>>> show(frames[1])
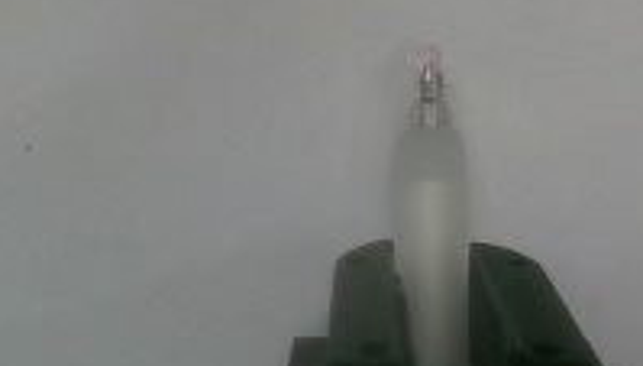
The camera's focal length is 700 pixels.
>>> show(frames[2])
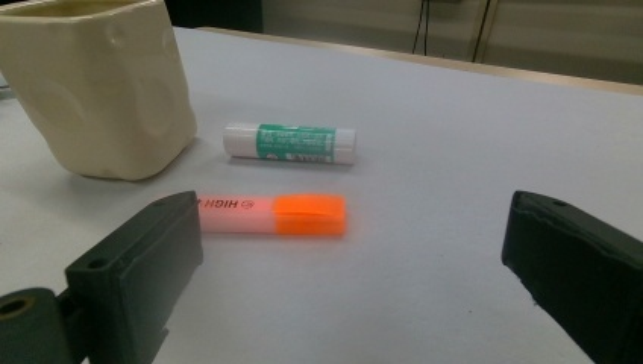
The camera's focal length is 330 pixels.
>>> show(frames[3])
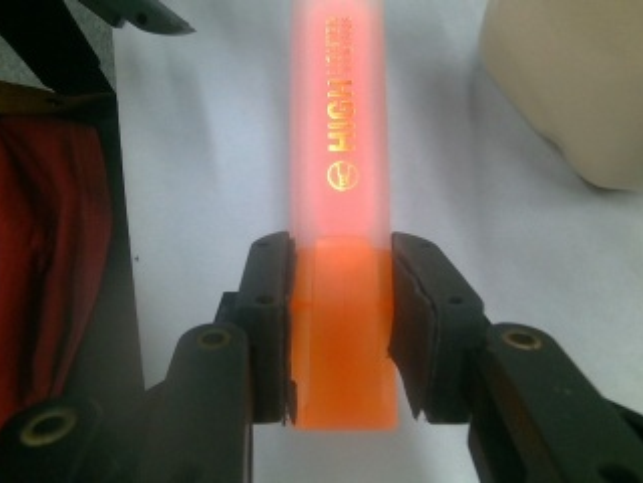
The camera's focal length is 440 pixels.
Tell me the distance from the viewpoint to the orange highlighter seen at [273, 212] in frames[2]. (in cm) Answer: 18.4
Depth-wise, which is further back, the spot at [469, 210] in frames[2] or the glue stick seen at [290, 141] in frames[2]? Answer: glue stick seen at [290, 141] in frames[2]
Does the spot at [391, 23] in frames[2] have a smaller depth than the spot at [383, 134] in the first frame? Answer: no
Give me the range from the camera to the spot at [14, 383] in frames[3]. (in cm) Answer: 21.1
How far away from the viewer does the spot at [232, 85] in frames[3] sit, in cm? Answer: 17.6
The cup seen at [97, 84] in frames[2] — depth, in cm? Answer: 18.1
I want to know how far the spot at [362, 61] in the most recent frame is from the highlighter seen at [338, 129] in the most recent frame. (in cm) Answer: 1.6
